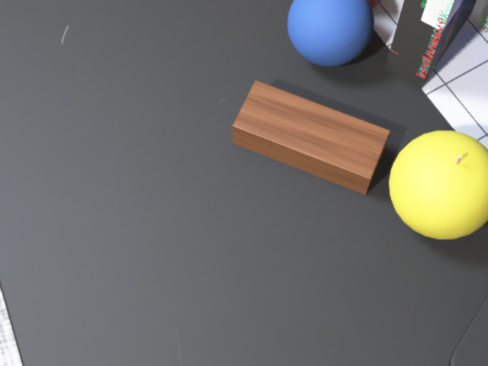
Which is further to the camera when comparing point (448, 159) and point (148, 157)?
point (148, 157)

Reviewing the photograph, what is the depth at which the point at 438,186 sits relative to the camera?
54.3cm

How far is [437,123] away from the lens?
638mm

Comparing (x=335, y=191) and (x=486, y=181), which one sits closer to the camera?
(x=486, y=181)

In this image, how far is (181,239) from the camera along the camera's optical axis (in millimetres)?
599

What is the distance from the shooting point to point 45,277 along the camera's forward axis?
23.11 inches

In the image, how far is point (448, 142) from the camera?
0.554 meters

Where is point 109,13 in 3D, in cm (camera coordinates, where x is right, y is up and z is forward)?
(-11.1, 14.1, 68.1)

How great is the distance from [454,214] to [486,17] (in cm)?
19.9

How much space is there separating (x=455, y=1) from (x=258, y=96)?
156 millimetres

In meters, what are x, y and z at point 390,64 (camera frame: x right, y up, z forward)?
(0.115, 0.093, 0.645)

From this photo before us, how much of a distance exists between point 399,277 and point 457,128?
132 mm

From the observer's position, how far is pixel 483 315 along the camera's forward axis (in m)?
0.564

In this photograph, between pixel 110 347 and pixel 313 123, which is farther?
pixel 313 123

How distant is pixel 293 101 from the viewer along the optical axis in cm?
61.2

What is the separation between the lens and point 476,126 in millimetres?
635

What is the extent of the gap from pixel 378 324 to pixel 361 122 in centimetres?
14.7

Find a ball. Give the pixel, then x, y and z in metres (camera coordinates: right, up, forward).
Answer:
(330, 30), at (0.064, 0.112, 0.605)
